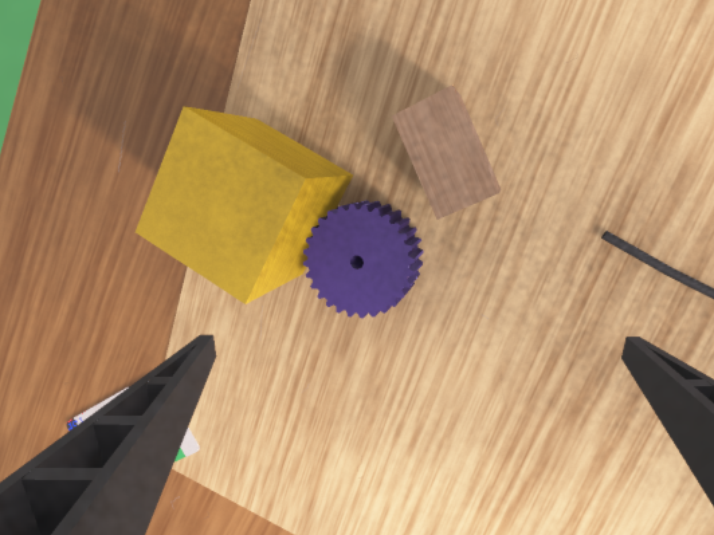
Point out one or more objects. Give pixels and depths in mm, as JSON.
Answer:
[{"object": "block", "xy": [446, 152], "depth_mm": 194}, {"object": "gear", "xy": [376, 250], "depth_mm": 221}, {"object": "cube", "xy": [239, 201], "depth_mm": 197}]

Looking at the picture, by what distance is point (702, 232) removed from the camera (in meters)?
0.201

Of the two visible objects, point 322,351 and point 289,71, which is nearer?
point 289,71

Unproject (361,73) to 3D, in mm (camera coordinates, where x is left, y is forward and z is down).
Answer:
(-2, 230, -92)

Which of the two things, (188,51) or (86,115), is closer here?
(188,51)

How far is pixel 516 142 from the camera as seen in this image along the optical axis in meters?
0.216

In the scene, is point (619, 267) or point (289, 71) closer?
point (619, 267)

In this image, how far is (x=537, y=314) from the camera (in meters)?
0.229

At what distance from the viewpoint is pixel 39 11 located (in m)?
0.279

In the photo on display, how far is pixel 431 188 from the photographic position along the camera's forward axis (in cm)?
19.9

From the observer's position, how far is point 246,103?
0.824 ft

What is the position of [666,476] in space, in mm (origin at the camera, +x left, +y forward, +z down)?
(-142, 226, 96)

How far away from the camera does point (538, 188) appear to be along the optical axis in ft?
0.712

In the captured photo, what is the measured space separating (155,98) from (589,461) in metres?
0.288

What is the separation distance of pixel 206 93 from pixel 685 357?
26.1 centimetres

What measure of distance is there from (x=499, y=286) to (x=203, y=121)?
5.84 inches

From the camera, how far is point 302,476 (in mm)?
287

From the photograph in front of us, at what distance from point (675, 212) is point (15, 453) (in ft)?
1.404
